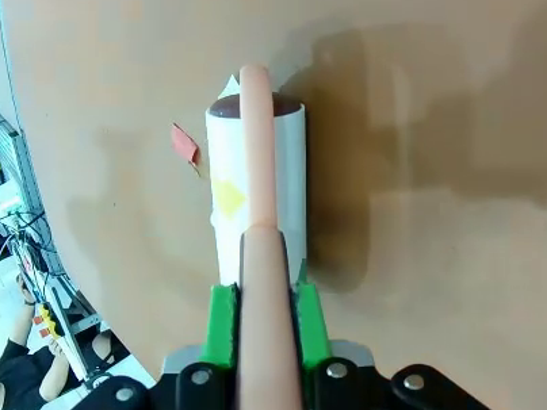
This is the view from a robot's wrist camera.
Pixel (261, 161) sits 0.16 m from the camera.
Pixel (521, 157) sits 0.14 m from the camera.
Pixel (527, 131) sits 0.14 m from the camera.
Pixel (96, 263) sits 0.64 m from the camera.
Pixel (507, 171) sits 0.15 m from the camera.
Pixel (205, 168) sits 0.31 m from the camera.
